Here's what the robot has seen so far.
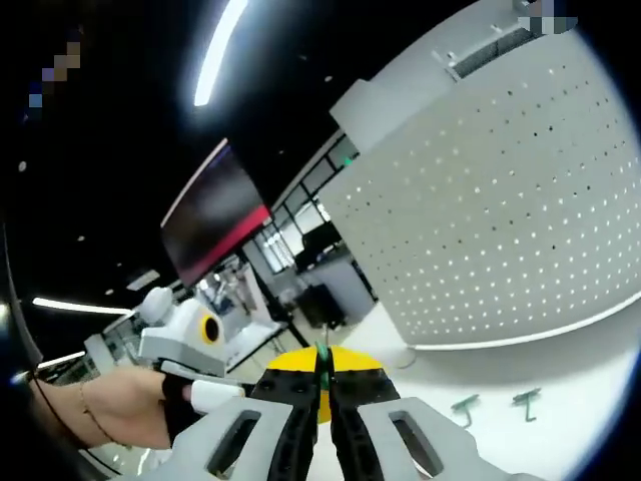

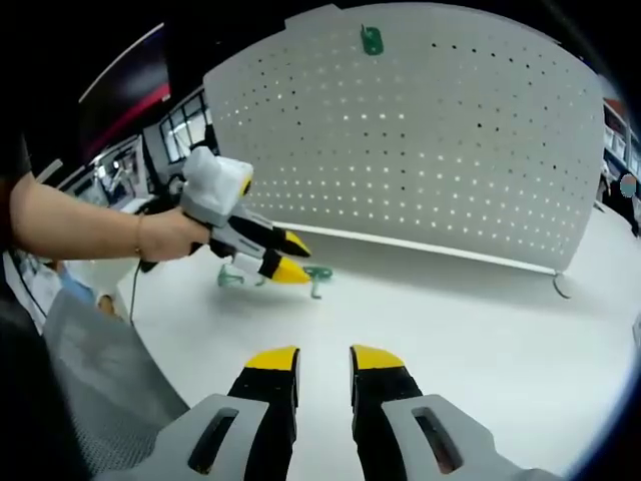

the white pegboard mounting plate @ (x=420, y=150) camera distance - 0.24 m
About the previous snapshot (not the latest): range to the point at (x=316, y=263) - 2.98 m
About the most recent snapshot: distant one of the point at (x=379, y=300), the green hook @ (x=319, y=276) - The green hook @ (x=319, y=276)
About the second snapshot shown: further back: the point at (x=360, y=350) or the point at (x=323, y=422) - The point at (x=323, y=422)
